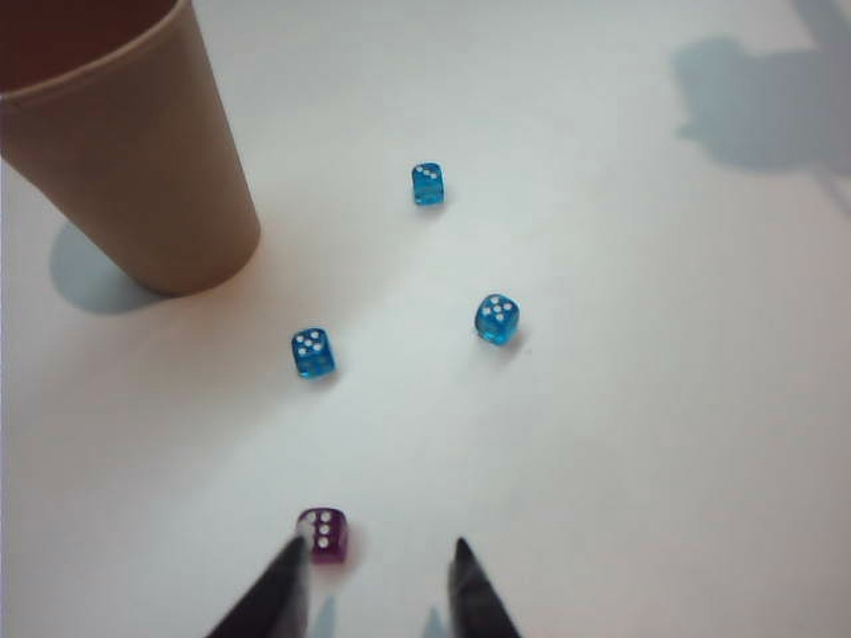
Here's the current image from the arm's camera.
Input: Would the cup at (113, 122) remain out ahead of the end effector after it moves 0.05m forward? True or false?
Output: True.
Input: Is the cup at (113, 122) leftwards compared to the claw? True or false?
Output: True.
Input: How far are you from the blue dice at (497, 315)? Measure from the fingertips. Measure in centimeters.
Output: 11.1cm.
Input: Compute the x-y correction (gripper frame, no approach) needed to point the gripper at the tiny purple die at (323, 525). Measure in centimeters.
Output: 2.1cm left, 4.7cm down.
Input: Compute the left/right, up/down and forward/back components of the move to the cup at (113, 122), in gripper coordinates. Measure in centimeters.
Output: 7.7cm left, 4.7cm up, 10.0cm forward.
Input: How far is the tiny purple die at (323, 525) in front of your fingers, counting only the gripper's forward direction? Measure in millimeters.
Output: 50mm.
